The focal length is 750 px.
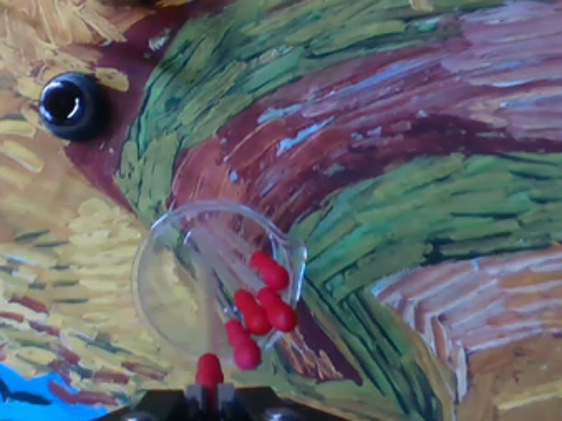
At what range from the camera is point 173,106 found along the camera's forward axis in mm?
479

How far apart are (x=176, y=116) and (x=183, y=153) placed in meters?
0.02

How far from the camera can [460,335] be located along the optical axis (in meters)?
0.49

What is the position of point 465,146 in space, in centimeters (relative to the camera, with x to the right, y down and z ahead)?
(11.6, -4.0, 48.3)

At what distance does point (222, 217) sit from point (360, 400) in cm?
14.8

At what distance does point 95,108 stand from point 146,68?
43 millimetres

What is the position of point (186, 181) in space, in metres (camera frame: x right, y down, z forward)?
(-0.061, -0.019, 0.482)

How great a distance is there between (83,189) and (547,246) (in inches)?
11.74

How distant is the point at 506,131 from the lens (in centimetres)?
48.3

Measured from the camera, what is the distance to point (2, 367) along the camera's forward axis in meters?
0.49

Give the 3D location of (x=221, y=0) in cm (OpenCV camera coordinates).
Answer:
(-3.8, -13.4, 47.5)

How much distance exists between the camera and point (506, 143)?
1.586 ft

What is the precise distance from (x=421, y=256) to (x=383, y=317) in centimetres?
4.6

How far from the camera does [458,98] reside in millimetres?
481

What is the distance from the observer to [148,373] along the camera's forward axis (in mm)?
490

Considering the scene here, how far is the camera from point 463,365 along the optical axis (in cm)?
49.3

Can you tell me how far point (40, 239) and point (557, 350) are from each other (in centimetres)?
33.9

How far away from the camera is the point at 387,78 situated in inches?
18.89
